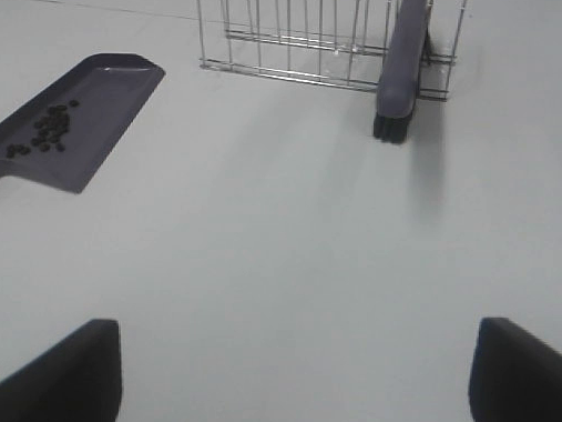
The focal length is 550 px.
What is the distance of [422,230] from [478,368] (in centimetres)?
38.0

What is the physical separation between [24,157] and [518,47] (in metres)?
0.591

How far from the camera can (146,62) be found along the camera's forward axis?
26.74 inches

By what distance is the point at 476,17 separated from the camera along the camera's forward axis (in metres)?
0.753

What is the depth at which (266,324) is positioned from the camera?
0.422 m

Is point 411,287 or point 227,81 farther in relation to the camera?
point 227,81

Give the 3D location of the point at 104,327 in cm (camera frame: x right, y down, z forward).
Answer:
(-3.5, 2.3, 11.1)

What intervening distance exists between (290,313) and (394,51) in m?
0.242

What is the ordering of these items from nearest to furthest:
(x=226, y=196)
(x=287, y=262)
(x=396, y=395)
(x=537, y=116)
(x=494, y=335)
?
(x=494, y=335) < (x=396, y=395) < (x=287, y=262) < (x=226, y=196) < (x=537, y=116)

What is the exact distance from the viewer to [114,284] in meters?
0.451

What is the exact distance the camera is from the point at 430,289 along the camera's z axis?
442 millimetres

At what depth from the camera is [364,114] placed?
60.8cm

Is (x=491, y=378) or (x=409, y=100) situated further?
(x=409, y=100)

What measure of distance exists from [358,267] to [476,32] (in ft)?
1.414

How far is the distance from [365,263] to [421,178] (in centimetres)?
12.4

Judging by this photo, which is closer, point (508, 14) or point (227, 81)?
point (227, 81)

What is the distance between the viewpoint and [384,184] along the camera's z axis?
528mm

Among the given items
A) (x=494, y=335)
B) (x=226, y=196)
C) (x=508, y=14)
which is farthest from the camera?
(x=508, y=14)

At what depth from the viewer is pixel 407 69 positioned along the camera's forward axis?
452 millimetres

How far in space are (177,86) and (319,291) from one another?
1.081 feet

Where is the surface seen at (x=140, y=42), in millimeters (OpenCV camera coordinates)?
(-179, -214, 716)

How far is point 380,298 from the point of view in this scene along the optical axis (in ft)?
1.435

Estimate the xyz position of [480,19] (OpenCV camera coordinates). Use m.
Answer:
(0.270, -0.259, 0.751)
